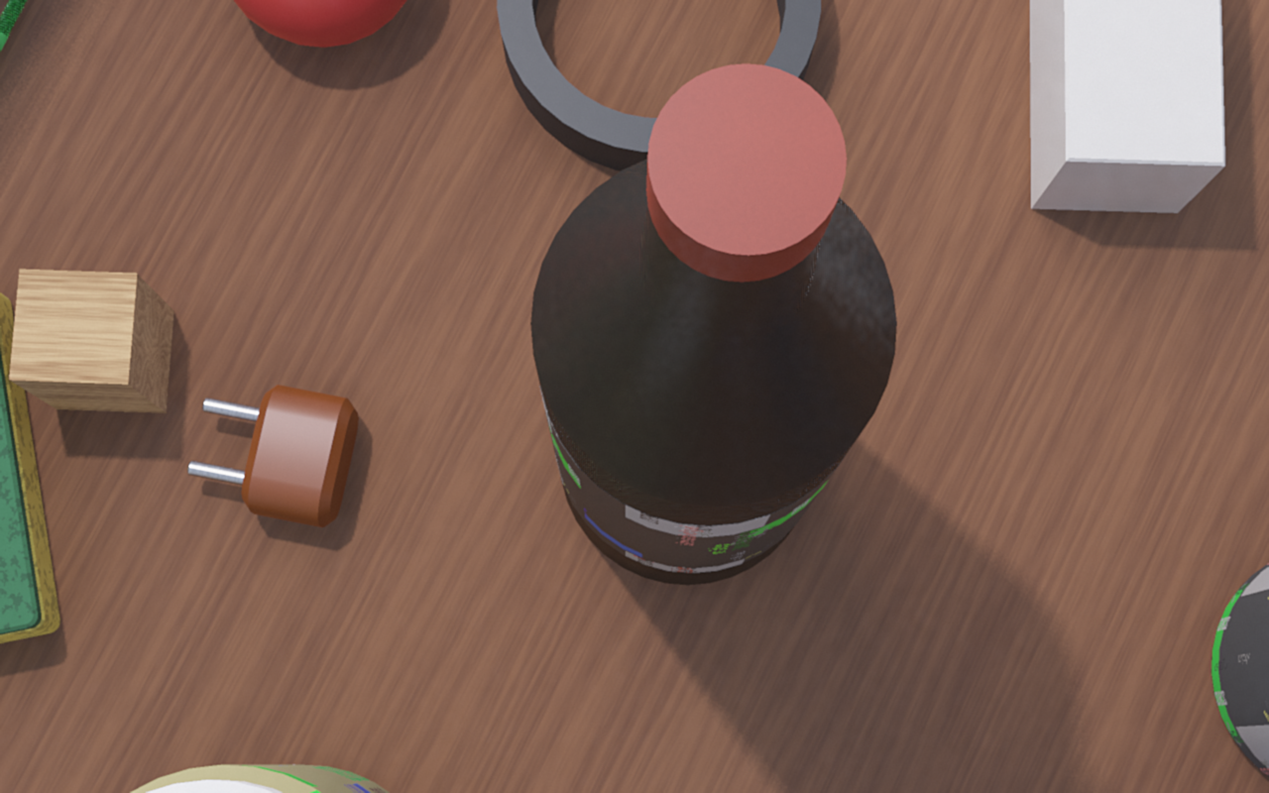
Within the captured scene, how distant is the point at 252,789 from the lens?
44.3 centimetres

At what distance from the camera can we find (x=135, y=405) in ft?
1.936

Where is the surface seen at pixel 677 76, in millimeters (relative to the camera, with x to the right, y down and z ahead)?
(13, -99, 621)

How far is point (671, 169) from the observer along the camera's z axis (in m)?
0.303

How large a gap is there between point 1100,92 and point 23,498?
32.8cm

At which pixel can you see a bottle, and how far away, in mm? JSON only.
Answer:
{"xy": [712, 331], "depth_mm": 352}

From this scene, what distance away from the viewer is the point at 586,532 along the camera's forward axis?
1.918 ft

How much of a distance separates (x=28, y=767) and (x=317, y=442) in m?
0.127

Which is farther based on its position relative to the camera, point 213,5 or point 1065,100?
point 213,5

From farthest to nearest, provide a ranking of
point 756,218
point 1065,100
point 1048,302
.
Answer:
point 1048,302 > point 1065,100 > point 756,218

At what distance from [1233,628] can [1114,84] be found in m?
0.158

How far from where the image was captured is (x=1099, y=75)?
56.8 centimetres

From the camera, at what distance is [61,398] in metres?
0.583

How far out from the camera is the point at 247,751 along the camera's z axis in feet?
1.913

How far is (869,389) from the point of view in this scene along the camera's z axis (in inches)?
15.99

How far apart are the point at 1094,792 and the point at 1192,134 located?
191mm

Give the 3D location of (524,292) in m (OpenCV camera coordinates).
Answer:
(-0.033, -0.031, 0.608)

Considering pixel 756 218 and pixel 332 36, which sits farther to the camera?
pixel 332 36
